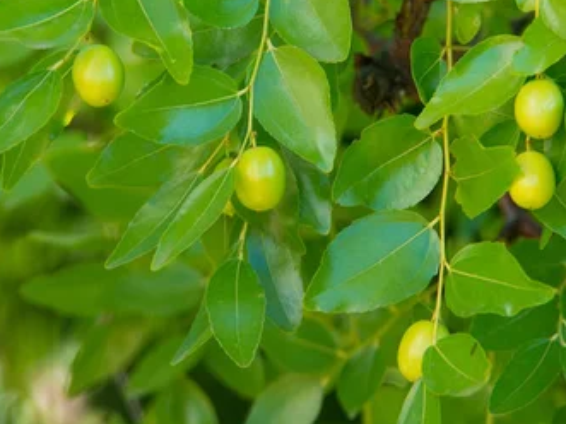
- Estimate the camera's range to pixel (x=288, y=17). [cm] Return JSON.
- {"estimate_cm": 69.3}
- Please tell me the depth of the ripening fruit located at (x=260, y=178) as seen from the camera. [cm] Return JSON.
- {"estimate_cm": 68.1}
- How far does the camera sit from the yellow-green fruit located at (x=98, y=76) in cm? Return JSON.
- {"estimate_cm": 69.1}
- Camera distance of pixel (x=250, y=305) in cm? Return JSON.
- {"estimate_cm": 68.5}
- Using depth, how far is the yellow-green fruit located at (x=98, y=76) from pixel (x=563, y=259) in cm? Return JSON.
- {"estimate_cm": 20.1}
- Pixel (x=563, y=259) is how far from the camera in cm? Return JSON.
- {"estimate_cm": 77.4}
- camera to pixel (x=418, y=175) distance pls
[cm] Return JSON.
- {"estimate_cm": 70.9}
